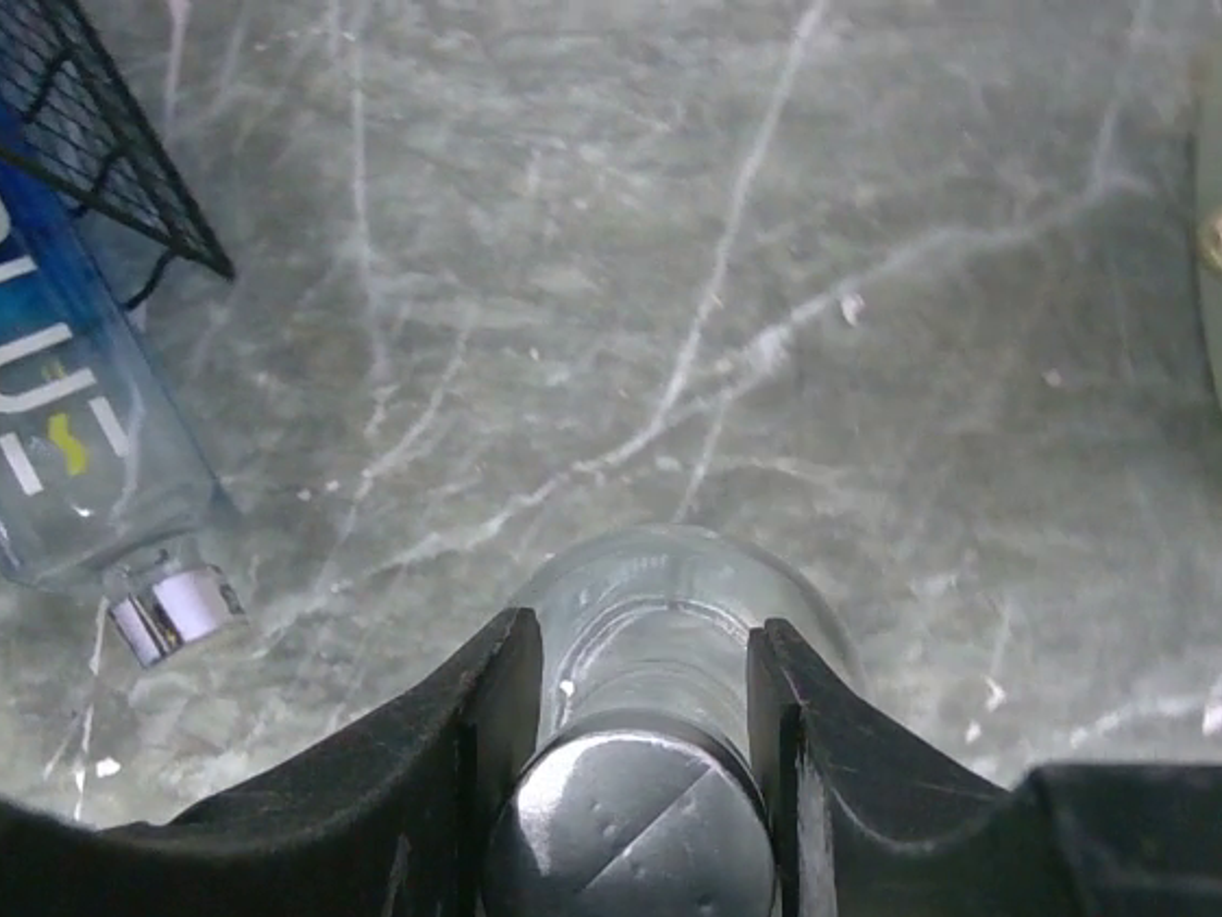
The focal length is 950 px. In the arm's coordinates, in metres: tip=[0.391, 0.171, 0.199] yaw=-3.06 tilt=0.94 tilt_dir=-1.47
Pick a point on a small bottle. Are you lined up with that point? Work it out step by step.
Small bottle: pixel (626, 865)
Spot straight below the gripper: (684, 605)
Offset right in the picture ~ 0.001 m
Offset up in the picture ~ -0.021 m
Picture right, in the arm's axes = (cos(yaw), sin(yaw)) = (cos(-3.06), sin(-3.06)) = (-0.997, -0.082)
Picture up, in the arm's axes = (-sin(yaw), cos(yaw)) = (0.082, -0.997)
Move = offset right * picture right + offset up * picture up = 0.001 * (-0.997, -0.082) + (-0.021) * (0.082, -0.997) = (-0.003, 0.021) m
New position = tip + move = (0.391, 0.171) + (-0.003, 0.021) = (0.388, 0.192) m
Length of the move = sqrt((-0.003)**2 + 0.021**2) = 0.021 m
Lined up (within 0.02 m)? 0.021 >= 0.02, so no
